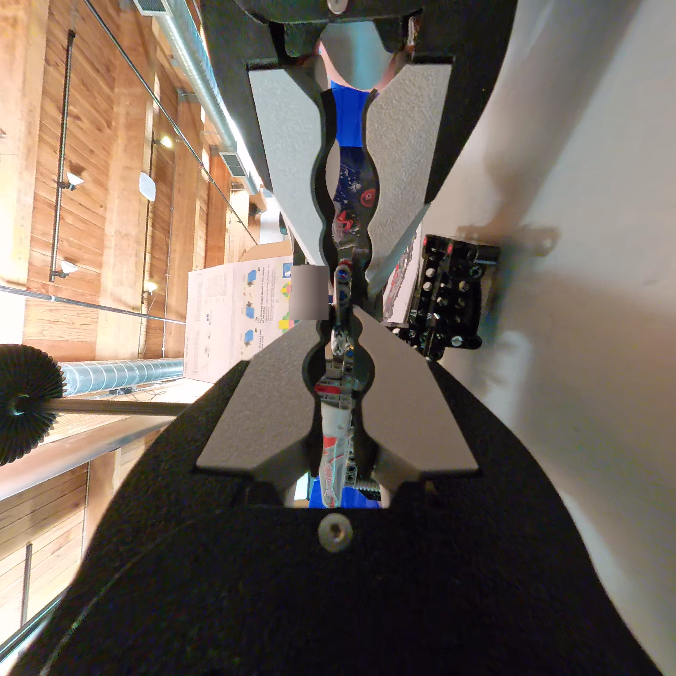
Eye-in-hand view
Looking at the white table at (585, 365) and the spot at pixel (269, 265), the one further back is the spot at pixel (269, 265).
From the camera's viewpoint, the closer of the spot at pixel (148, 29) and the spot at pixel (12, 351) is the spot at pixel (12, 351).
Straight-line distance, the spot at pixel (68, 533) to the white table at (585, 365): 4.47 m.
Of the spot at pixel (183, 83) and the spot at pixel (110, 131), the one nearer the lens is the spot at pixel (110, 131).
Relative to the camera, the spot at pixel (68, 533) sits at a depth of 2.90 m.
As the crow flies, the spot at pixel (269, 265) to the spot at pixel (515, 557) is 0.61 m.
The spot at pixel (515, 557) is at a depth of 0.05 m.
